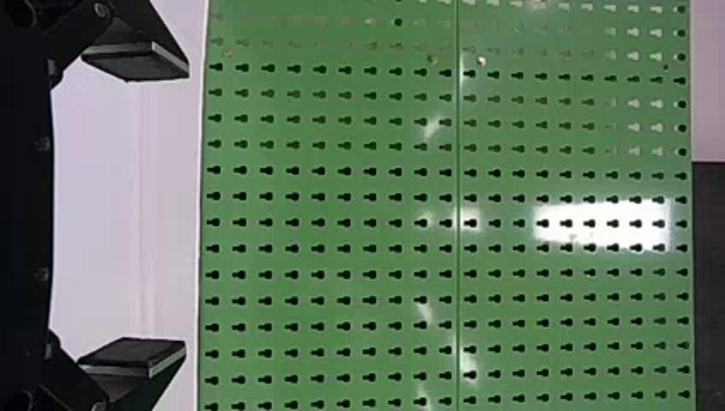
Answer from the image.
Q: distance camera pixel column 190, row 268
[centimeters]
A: 66.6 cm
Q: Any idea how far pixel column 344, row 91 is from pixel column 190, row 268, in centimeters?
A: 43.8 cm
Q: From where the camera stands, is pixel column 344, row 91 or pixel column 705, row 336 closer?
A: pixel column 344, row 91
